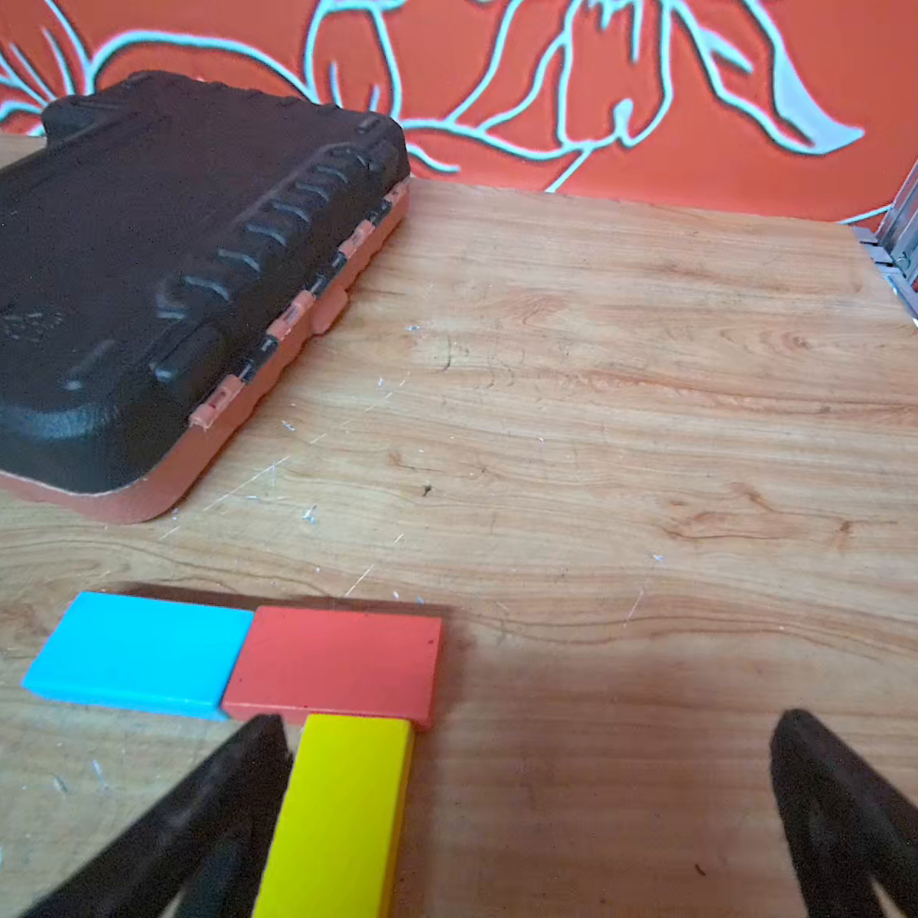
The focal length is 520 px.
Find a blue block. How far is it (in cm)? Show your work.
Position in the image: (141, 655)
Edges: (47, 643), (234, 665)
Span in pixels = √((234 - 47)² + (665 - 643)²) = 188 px
Real span ≈ 5.7 cm
Depth = focal length · real span / span in pixels = 520 · 5.7 / 188 = 15.8 cm
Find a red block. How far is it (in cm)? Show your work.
Position in the image: (319, 661)
Edges: (237, 661), (434, 674)
Span in pixels = √((434 - 237)² + (674 - 661)²) = 197 px
Real span ≈ 6.0 cm
Depth = focal length · real span / span in pixels = 520 · 6.0 / 197 = 15.8 cm
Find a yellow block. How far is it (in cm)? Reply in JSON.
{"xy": [334, 846], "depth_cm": 13.2}
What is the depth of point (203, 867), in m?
0.076
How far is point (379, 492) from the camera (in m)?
0.219
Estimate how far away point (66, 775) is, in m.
0.149
